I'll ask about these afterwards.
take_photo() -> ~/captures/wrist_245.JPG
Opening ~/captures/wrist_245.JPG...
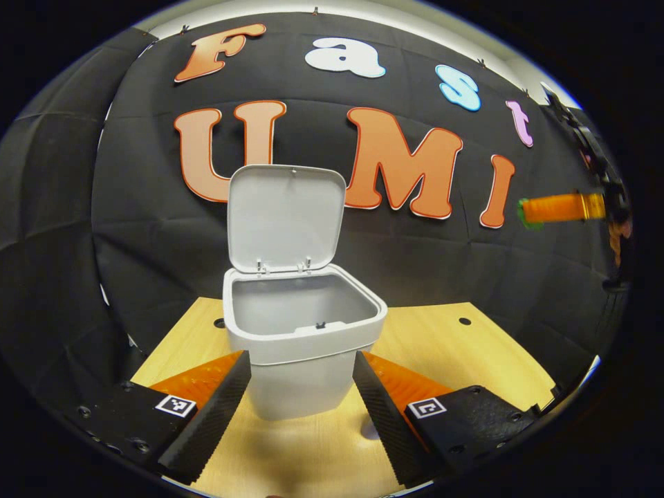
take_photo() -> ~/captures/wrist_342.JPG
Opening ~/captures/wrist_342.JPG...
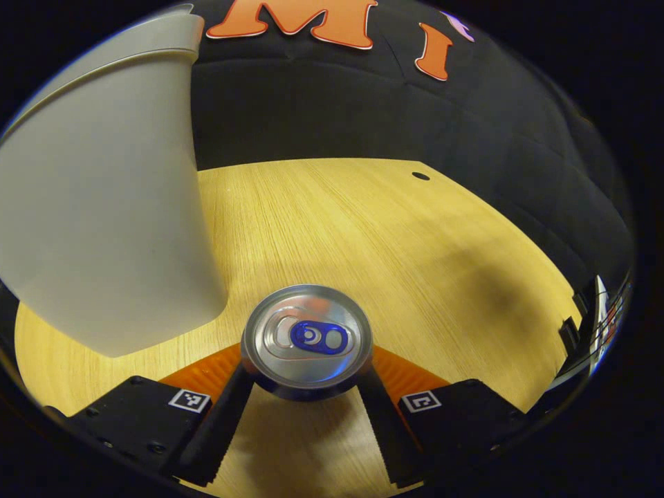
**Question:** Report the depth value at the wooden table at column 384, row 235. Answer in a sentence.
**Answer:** It's roughly 33.5 cm from the lens.

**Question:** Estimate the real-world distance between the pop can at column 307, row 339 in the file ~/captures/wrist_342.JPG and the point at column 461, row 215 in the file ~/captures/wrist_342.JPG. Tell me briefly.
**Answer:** Looks like 47.2 cm.

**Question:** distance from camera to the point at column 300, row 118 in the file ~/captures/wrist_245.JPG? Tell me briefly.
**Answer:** Depth: 46.5 cm.

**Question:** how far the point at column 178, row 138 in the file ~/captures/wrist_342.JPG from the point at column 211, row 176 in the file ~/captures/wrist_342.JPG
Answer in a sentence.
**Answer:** They're about 41.3 cm apart.

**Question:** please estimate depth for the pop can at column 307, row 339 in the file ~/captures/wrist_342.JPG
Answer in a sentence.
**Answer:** I'd estimate 9.7 cm.

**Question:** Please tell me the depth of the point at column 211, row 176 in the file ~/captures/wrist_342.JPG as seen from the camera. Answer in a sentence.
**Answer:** That's 44.4 cm.

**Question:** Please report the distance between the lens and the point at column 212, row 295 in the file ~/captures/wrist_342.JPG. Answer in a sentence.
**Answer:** The depth is 18.2 cm.

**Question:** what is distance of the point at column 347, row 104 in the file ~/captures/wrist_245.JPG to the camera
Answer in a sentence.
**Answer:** The depth is 46.7 cm.

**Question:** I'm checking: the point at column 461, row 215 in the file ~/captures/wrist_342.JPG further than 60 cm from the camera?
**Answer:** no

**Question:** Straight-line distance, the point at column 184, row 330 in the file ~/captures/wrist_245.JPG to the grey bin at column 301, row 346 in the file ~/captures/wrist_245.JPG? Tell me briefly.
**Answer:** About 52.8 cm.

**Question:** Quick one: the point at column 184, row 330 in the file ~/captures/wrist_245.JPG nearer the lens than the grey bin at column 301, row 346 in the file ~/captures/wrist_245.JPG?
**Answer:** no

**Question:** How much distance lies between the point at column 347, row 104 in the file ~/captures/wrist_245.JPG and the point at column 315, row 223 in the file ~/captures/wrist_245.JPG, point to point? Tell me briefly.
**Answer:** 39.0 cm

